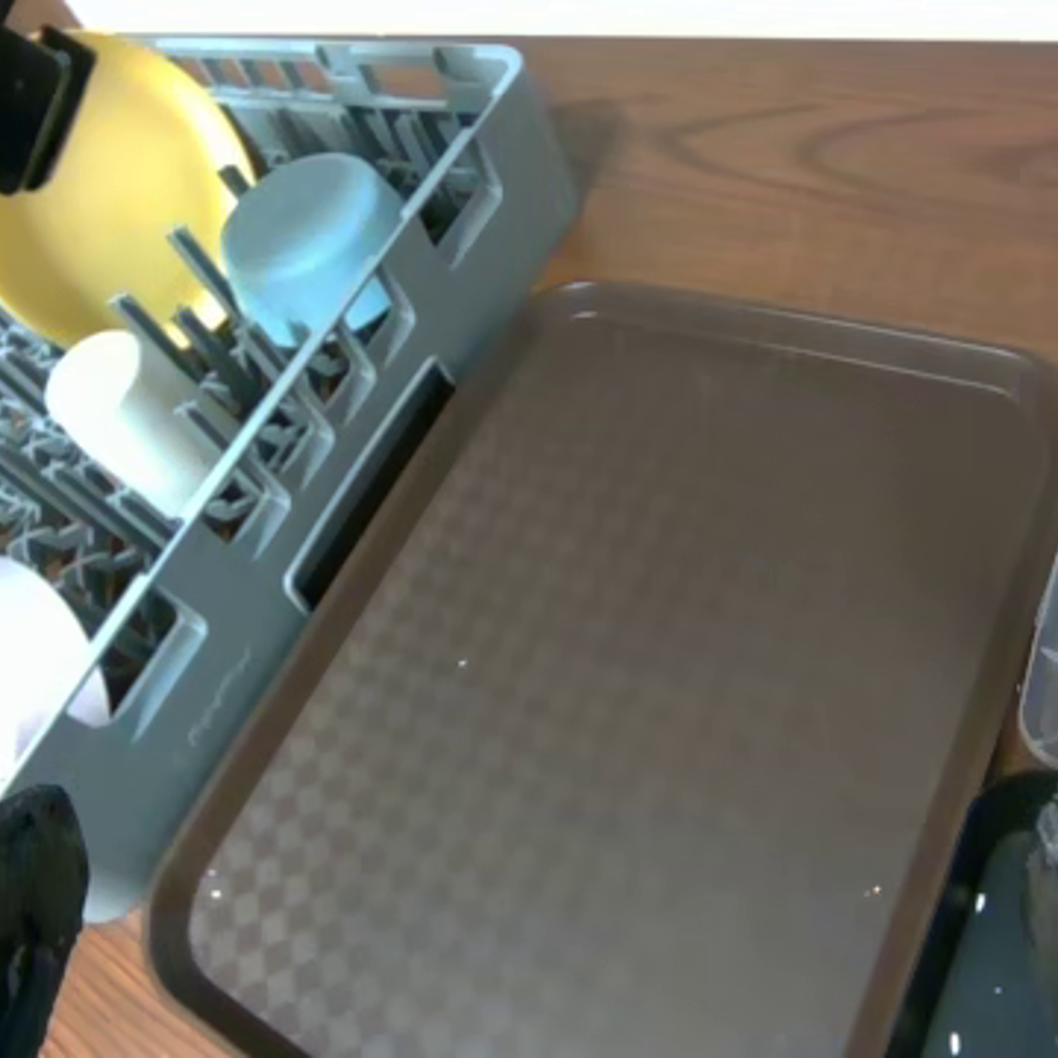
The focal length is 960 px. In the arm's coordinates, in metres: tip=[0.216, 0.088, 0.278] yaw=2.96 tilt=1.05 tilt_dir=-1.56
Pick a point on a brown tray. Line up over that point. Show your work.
Brown tray: at (571, 827)
Where the gripper would land: below the picture
Error right in the picture ≈ -0.084 m
Error up in the picture ≈ 0.089 m
Picture right, in the arm's axes = (cos(yaw), sin(yaw)) = (cos(2.96), sin(2.96)) = (-0.984, 0.181)
Picture up, in the arm's axes = (-sin(yaw), cos(yaw)) = (-0.181, -0.984)
Move = error right × picture right + error up × picture up = -0.084 × (-0.984, 0.181) + 0.089 × (-0.181, -0.984) = (0.067, -0.103) m
Target = tip + move = (0.216, 0.088) + (0.067, -0.103) = (0.283, -0.015) m
Distance to move = √(0.067² + (-0.103)²) = 0.123 m
Lined up before moving (within 0.02 m)? 0.123 ≥ 0.02, so no
